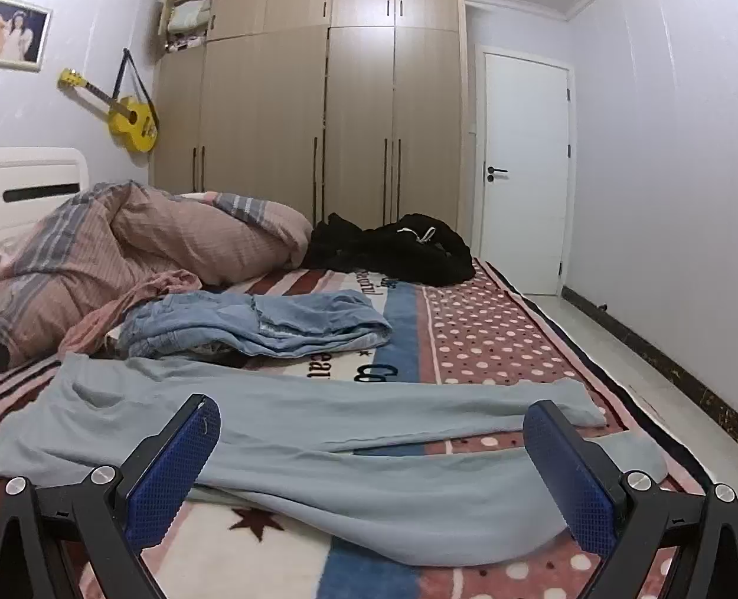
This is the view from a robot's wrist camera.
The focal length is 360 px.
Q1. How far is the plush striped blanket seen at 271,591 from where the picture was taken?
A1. 206 millimeters

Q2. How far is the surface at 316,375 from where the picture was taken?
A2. 565 millimeters

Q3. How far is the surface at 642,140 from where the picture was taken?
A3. 1576 millimeters

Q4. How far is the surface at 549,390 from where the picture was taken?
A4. 464 millimeters

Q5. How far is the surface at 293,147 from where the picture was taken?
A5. 2056 millimeters

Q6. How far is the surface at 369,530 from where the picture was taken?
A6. 256 millimeters

